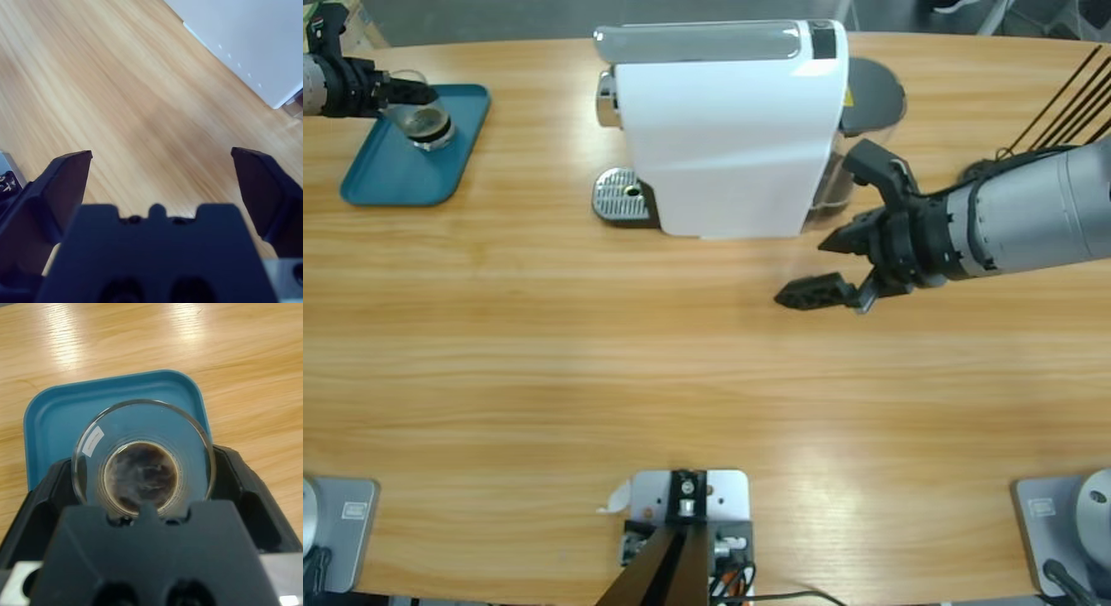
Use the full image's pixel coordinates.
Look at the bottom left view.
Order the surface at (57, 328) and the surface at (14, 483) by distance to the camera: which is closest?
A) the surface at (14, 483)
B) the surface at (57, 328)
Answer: A)
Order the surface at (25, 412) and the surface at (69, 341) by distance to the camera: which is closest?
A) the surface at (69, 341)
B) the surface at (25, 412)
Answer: B)
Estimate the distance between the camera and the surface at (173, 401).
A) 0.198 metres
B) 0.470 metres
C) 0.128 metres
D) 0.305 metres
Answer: A)
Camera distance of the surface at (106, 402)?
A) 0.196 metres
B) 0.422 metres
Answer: A)
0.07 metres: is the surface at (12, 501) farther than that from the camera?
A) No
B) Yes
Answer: B)
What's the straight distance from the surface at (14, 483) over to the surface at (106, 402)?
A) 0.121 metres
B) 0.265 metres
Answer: A)
